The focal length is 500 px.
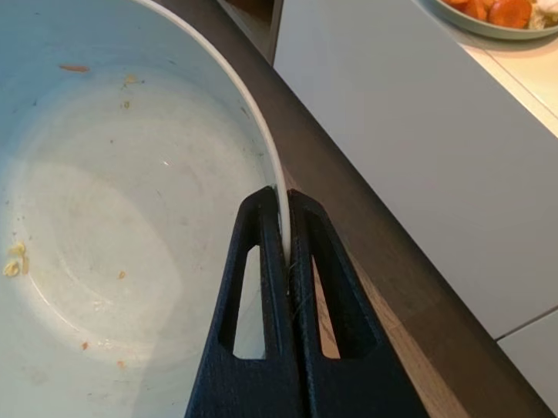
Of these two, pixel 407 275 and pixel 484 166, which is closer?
pixel 484 166

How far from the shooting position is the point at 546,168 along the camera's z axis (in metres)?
0.523

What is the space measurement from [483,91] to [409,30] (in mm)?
117

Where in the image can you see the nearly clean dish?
(55, 227)

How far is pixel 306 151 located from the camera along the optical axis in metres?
0.963

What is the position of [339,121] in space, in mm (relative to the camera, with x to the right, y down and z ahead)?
(94, -139, 807)

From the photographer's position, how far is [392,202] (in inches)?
30.57

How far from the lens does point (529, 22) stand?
21.27 inches

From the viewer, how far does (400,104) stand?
26.11 inches

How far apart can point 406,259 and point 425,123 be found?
30.3 centimetres

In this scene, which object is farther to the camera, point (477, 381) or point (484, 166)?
point (477, 381)

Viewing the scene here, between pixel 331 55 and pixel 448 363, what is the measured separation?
507 mm

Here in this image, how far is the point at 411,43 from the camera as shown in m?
0.602

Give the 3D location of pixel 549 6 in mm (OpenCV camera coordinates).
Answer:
(281, -211, 544)

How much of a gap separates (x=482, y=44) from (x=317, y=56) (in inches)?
11.22

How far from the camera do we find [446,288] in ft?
2.809

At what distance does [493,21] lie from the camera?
1.751 ft

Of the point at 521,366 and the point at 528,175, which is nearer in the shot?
the point at 528,175
